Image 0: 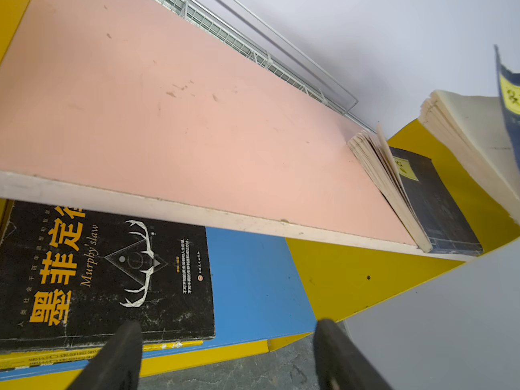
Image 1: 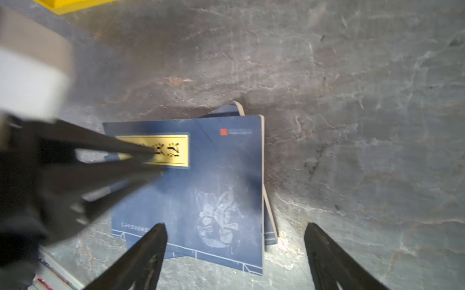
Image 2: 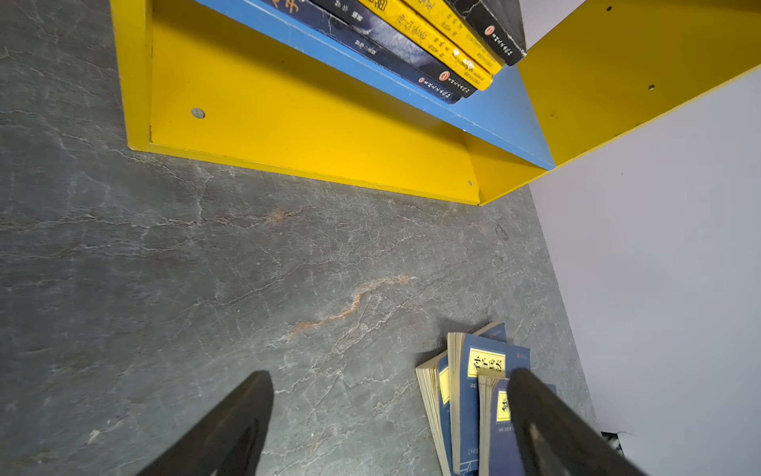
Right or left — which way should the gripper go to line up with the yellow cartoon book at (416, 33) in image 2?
Right
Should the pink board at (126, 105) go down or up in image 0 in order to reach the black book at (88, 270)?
Down
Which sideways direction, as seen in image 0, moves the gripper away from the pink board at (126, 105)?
Right
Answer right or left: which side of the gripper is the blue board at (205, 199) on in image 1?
Left
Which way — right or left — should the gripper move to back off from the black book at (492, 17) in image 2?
Left
